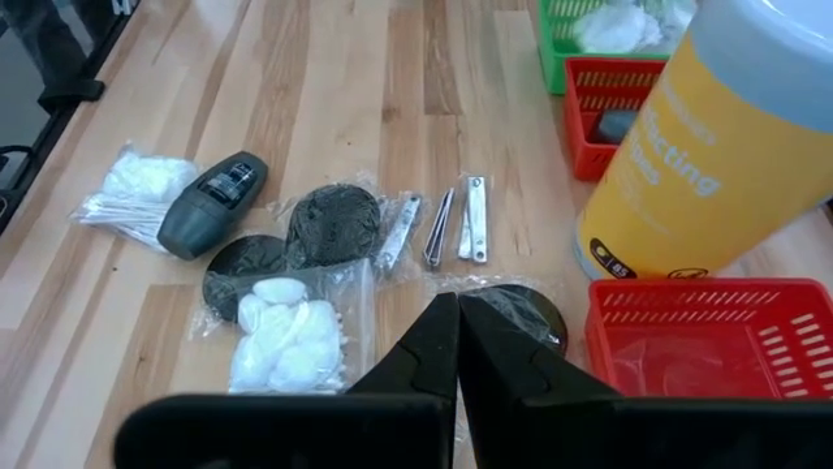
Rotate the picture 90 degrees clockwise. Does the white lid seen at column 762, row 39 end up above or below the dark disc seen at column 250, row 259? Below.
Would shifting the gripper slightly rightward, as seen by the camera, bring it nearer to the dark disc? No.
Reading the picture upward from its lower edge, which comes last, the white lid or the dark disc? The white lid.
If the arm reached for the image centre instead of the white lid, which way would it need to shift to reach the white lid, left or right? Right.
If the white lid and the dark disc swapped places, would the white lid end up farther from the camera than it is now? Yes.
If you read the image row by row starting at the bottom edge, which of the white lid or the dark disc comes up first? The dark disc.
